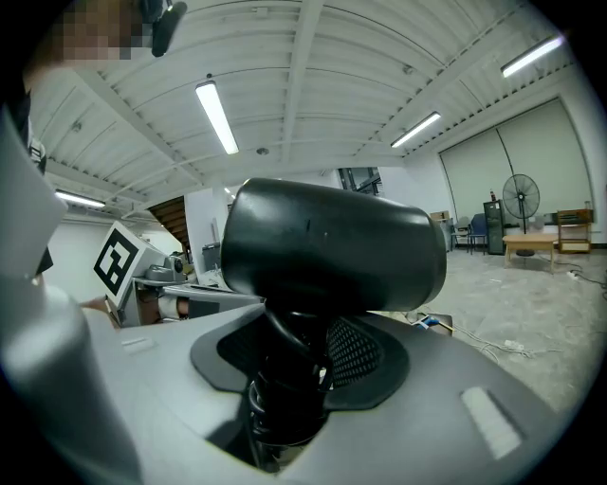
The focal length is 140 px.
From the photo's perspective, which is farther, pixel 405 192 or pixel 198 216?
pixel 405 192

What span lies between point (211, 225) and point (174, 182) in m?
1.406

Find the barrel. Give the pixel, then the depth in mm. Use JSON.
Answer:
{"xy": [332, 244], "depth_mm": 67}

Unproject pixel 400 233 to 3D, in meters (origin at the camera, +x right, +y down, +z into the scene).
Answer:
(0.051, -0.002, 0.067)

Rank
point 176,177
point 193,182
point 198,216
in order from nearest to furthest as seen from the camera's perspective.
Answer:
1. point 176,177
2. point 193,182
3. point 198,216

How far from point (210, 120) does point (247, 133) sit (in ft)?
2.759

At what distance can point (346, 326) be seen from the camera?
0.230 feet

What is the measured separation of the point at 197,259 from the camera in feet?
9.521

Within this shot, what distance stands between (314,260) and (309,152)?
3343mm

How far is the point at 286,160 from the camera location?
284.3 centimetres

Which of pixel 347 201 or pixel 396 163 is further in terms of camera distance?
pixel 396 163

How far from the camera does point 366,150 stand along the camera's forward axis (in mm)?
2950

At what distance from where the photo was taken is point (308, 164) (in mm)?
3064

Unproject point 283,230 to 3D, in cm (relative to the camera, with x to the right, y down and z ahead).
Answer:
(-0.9, -0.3, 6.8)

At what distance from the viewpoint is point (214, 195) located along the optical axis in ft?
9.044

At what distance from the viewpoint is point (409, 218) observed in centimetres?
6.9

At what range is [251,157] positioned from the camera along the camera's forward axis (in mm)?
2594

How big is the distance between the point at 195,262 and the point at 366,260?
3.801 metres
